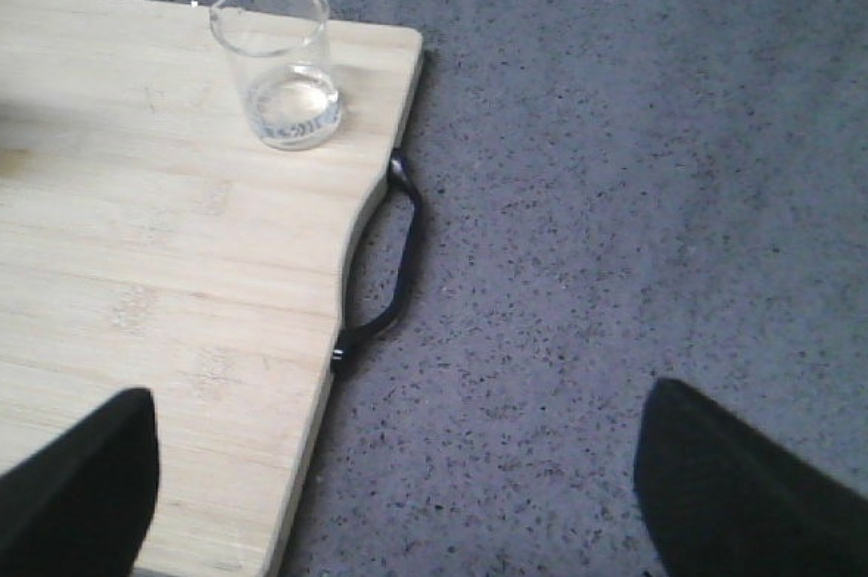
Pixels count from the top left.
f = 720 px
Is the cutting board at pixel (126, 243) to the gripper's left or to its right?
Answer:
left
From the tips of the fingers, how far forward along the approach axis is the cutting board at pixel (126, 243)? In centimeters, please.
Answer:
19.0
